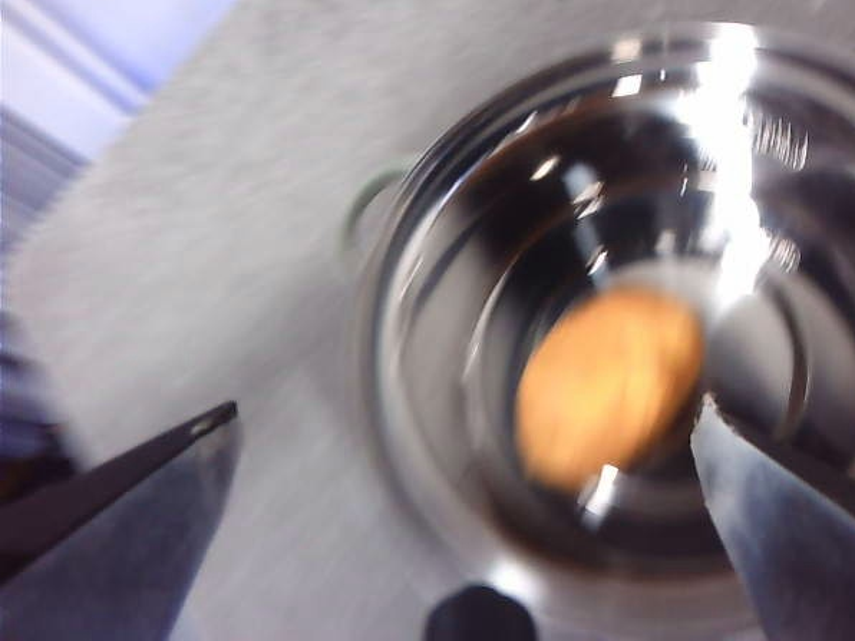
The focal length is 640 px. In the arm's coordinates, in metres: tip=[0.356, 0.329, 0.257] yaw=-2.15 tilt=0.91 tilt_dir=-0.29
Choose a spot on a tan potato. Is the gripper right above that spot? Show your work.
Tan potato: at (607, 382)
Spot straight below the gripper: (597, 532)
Gap right in the image: about 0.014 m
Gap up in the image: about 0.052 m
Image right, in the arm's axes = (cos(yaw), sin(yaw)) = (cos(-2.15), sin(-2.15)) = (-0.547, -0.837)
Image up, in the arm's axes = (-sin(yaw), cos(yaw)) = (0.837, -0.547)
Move = gap right * image right + gap up * image up = 0.014 * (-0.547, -0.837) + 0.052 * (0.837, -0.547) = (0.036, -0.040) m
Goal = tip + move = (0.356, 0.329) + (0.036, -0.040) = (0.392, 0.289) m
Distance to move = sqrt(0.036^2 + (-0.040)^2) = 0.054 m
Lined up (within 0.02 m)? 0.054 >= 0.02, so no
